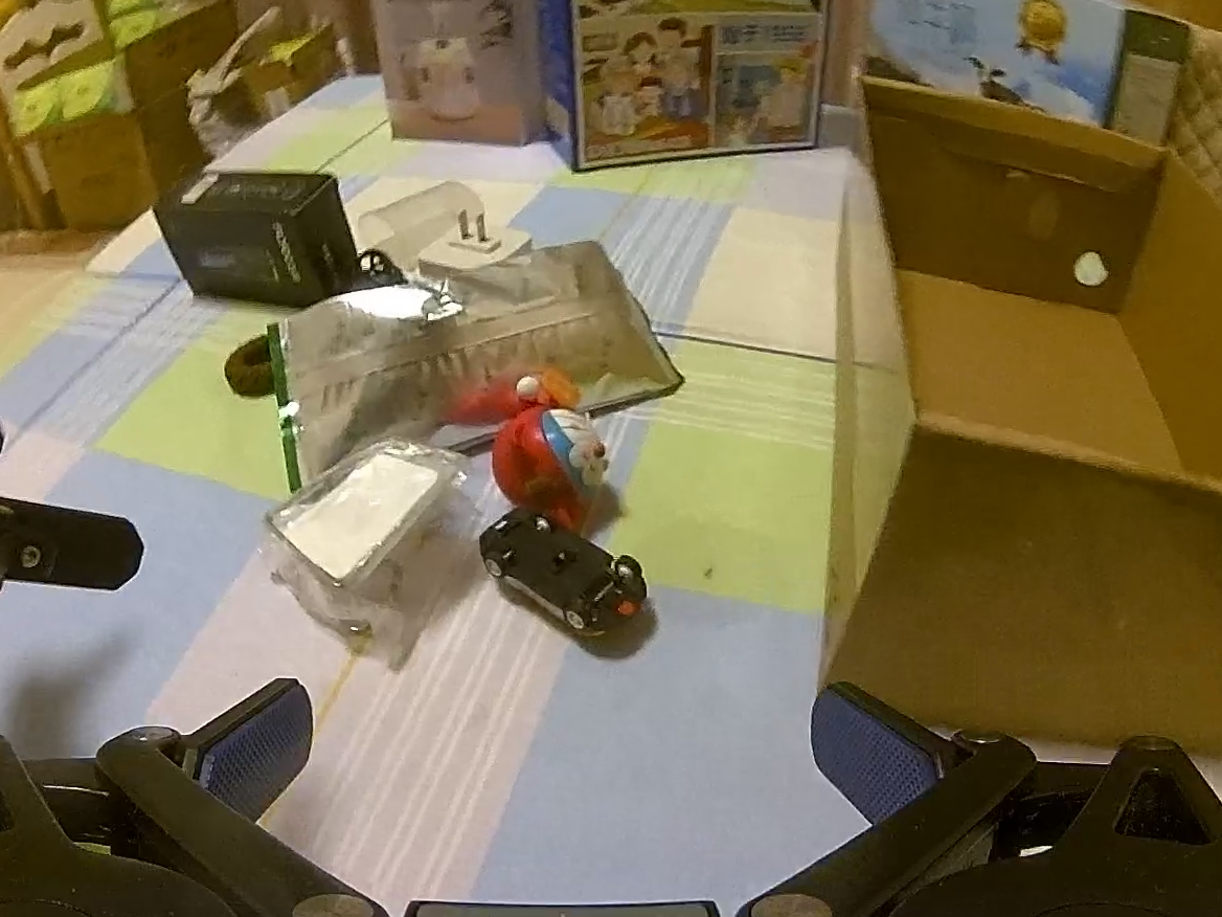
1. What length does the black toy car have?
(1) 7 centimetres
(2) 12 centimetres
1
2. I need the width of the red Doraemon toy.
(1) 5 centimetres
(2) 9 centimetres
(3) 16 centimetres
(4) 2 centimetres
1
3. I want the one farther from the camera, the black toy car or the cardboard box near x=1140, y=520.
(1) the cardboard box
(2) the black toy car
2
